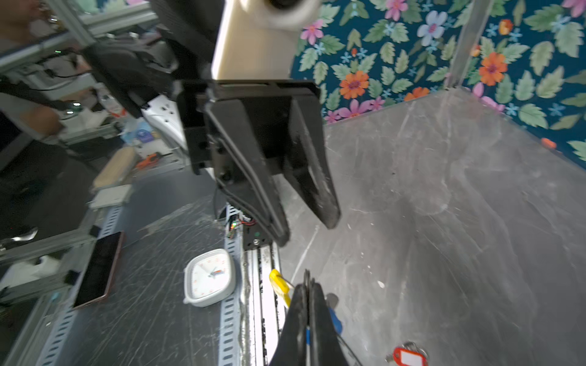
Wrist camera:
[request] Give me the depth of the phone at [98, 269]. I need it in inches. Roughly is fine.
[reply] 20 inches
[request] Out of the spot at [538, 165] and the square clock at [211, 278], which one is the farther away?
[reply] the spot at [538, 165]
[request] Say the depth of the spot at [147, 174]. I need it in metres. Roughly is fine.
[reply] 0.70 metres
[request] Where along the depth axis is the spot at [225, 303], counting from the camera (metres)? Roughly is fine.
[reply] 0.41 metres
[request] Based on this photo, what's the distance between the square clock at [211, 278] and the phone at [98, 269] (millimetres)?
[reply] 327 millimetres
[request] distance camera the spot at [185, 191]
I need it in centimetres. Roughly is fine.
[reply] 62 centimetres
